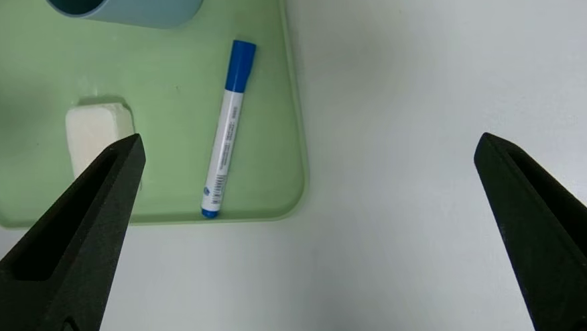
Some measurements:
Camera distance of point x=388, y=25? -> About 302mm from the camera.
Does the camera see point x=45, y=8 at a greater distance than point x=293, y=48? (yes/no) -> yes
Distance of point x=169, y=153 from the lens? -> Point x=169, y=153 sits about 378mm away.
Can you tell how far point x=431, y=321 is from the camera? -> That's 325mm.
